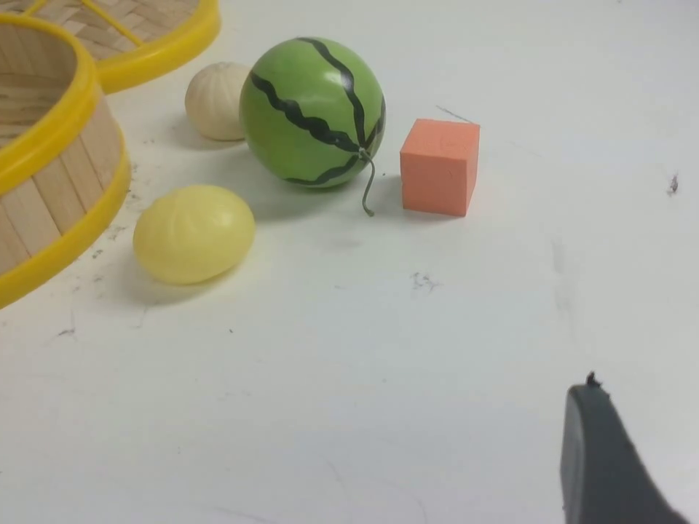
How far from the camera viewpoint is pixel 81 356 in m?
0.30

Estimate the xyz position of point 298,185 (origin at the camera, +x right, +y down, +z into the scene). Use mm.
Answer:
(-30, -45, 392)

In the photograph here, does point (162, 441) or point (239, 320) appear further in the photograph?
point (239, 320)

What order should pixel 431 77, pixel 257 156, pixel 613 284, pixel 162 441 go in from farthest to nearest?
pixel 431 77
pixel 257 156
pixel 613 284
pixel 162 441

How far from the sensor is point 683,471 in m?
0.24

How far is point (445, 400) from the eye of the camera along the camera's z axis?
272mm

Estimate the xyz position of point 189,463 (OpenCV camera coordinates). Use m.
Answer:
(-0.062, 0.079, 0.261)

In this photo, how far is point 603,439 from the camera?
0.09 metres

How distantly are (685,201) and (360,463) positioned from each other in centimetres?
23.6

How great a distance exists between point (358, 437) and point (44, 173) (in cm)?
19.6

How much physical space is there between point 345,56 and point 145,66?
0.695ft

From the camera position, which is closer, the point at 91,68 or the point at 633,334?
the point at 633,334

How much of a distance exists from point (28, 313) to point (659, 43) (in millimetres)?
467

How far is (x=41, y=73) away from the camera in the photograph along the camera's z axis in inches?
17.01

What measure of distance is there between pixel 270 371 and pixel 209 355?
0.03 m

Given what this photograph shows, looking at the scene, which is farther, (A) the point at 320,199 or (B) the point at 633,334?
(A) the point at 320,199

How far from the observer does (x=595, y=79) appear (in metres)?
0.46

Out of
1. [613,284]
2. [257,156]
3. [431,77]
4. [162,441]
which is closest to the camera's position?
[162,441]

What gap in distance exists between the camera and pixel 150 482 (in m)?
0.26

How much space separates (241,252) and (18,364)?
110mm

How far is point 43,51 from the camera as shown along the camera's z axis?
1.381 feet

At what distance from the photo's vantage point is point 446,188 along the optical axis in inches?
13.90

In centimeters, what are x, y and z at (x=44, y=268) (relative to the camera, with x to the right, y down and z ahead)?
(-15.2, 0.3, 34.1)
